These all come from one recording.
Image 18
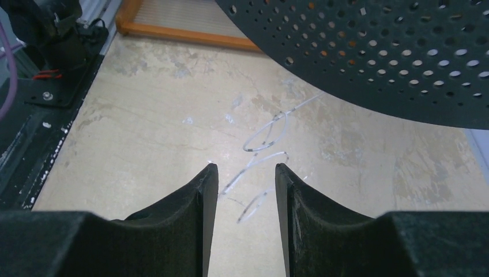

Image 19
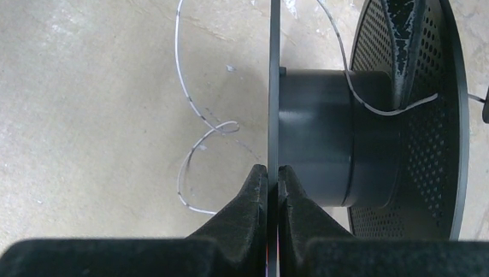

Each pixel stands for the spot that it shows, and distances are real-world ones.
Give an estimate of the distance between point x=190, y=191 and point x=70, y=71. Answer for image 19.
Roughly 130 mm.
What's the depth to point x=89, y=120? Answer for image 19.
Around 294 mm.
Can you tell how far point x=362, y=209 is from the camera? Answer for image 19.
About 223 mm.
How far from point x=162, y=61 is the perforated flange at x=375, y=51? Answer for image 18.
It's about 473 mm.
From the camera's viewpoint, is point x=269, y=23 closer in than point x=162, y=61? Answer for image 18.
yep
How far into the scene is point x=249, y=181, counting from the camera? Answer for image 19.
124 mm, roughly.
